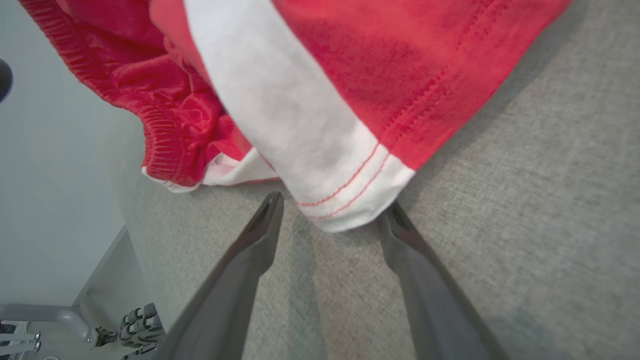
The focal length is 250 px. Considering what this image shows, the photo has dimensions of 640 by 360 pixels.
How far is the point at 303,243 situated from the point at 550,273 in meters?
0.081

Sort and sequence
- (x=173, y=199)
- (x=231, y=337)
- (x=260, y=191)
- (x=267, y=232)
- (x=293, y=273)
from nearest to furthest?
(x=231, y=337) → (x=267, y=232) → (x=293, y=273) → (x=260, y=191) → (x=173, y=199)

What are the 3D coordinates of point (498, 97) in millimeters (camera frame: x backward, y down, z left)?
(-90, -30, -67)

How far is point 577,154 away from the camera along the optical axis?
72 millimetres

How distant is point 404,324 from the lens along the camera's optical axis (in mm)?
77

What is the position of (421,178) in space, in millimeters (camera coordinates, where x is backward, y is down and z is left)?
(-92, 0, -39)

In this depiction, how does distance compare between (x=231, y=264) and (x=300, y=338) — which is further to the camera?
(x=300, y=338)

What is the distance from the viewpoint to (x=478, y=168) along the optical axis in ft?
0.275

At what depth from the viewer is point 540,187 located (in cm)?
7.3

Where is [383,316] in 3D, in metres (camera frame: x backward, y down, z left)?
(-0.081, 0.046, -0.022)

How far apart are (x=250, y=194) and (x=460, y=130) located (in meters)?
0.103

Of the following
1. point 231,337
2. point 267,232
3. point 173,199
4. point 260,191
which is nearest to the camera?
point 231,337

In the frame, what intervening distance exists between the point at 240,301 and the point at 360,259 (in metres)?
0.045

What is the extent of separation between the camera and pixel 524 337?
6.3cm

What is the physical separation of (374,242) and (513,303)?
0.043 m

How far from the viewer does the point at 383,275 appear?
3.38 inches

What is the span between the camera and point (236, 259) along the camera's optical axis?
0.072m

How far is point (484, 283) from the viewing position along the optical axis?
71 mm

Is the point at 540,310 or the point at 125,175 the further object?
the point at 125,175

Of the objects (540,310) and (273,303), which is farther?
(273,303)

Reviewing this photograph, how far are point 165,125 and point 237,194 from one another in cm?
6.2

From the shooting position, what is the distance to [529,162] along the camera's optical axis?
3.04 inches

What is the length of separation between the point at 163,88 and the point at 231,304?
6.21 inches
